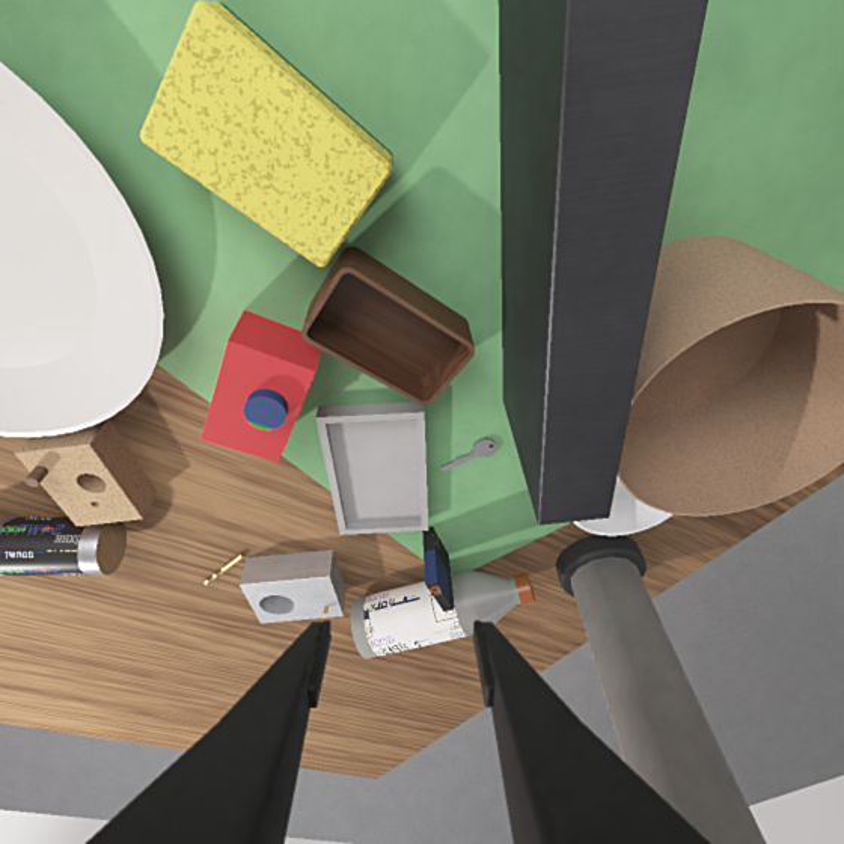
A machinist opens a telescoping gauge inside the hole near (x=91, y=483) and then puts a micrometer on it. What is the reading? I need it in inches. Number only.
0.9
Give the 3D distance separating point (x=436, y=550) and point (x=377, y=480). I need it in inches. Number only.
3.7
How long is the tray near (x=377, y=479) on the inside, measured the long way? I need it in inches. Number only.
5.0
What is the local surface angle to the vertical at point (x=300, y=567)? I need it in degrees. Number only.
0
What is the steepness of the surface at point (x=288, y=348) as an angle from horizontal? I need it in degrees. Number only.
90
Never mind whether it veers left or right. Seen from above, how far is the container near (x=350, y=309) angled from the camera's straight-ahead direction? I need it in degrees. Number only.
52
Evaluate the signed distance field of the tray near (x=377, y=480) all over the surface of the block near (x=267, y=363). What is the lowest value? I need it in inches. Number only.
0.6
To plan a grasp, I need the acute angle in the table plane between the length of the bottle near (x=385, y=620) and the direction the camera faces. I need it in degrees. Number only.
73
